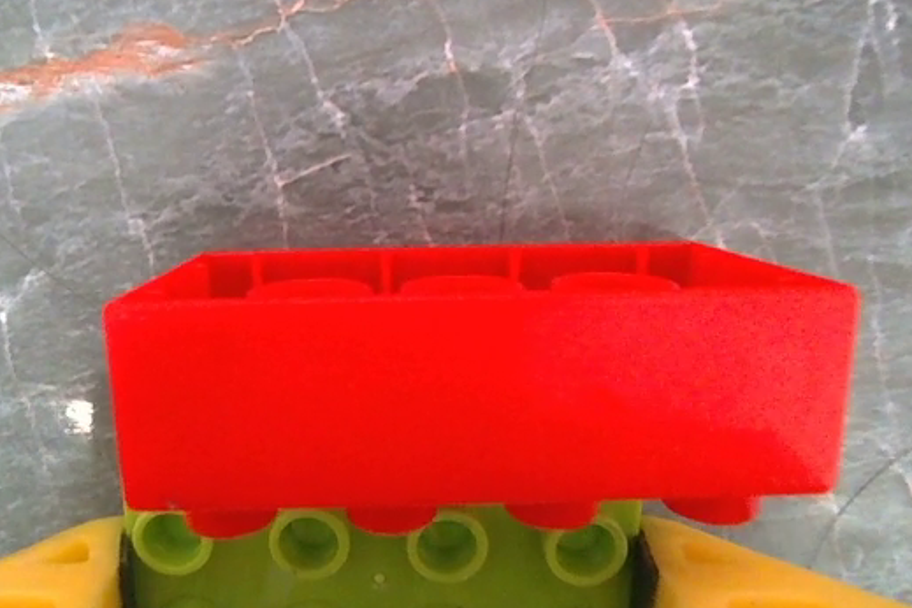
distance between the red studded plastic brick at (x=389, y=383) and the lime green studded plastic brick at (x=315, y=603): 0.039 m
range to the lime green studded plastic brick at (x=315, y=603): 0.083 m
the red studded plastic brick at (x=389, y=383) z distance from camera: 0.059 m
